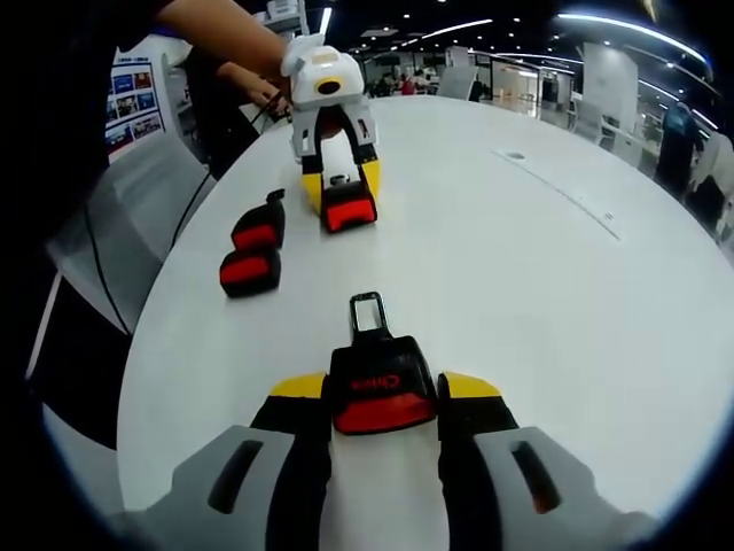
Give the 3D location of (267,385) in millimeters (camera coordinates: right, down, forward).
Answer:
(-72, 77, 139)

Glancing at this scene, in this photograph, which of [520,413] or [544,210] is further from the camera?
[544,210]

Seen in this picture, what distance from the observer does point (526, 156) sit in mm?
402

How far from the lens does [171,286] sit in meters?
0.228

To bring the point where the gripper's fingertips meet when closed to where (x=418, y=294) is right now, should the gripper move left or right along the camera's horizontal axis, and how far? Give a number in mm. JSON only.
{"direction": "right", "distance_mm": 30}

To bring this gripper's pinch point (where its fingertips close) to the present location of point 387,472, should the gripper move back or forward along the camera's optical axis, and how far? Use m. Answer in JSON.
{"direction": "back", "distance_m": 0.030}

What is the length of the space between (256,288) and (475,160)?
0.418m

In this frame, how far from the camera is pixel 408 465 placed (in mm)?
98

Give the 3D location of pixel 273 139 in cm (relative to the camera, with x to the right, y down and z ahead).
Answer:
(-39.8, -51.9, 80.2)

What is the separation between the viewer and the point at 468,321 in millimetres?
160

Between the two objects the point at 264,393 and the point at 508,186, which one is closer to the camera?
the point at 264,393

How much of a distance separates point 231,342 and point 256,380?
0.149ft

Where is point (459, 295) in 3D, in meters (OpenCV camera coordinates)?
(0.066, 0.019, 0.178)

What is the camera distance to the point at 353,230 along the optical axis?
257 mm

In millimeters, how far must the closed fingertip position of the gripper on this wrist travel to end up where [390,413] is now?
30

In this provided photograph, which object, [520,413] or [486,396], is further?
[520,413]

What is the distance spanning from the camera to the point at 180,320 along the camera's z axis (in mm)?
186

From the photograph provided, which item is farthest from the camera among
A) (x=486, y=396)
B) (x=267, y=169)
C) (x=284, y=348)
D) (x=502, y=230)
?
(x=267, y=169)

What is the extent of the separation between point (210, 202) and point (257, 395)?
0.444 metres

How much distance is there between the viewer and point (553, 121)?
289.5 cm

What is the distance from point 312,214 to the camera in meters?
0.294

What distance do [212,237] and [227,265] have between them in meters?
0.166

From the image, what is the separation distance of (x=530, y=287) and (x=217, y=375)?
0.261 metres

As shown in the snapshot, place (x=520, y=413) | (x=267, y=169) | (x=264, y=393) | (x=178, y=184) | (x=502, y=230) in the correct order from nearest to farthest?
1. (x=520, y=413)
2. (x=264, y=393)
3. (x=502, y=230)
4. (x=178, y=184)
5. (x=267, y=169)

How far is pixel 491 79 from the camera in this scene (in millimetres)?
3597

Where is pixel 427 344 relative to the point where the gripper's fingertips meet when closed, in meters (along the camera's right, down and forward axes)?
(0.031, -0.013, 0.027)

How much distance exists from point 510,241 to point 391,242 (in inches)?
4.83
